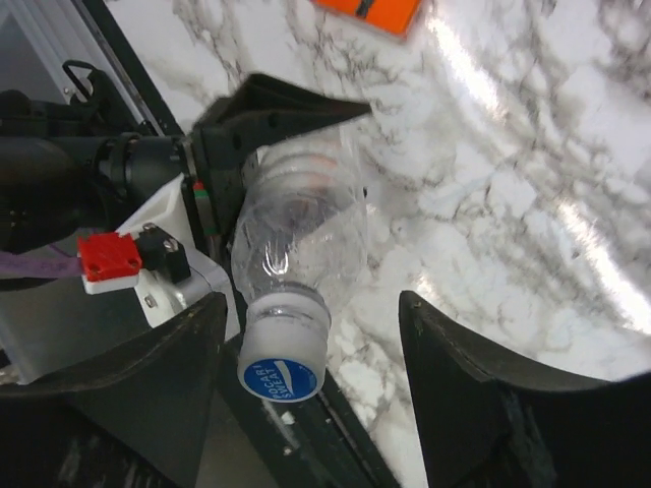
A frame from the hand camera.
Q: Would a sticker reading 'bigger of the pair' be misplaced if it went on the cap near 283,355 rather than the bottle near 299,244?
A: Yes
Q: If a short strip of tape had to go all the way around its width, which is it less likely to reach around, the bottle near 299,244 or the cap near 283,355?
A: The bottle
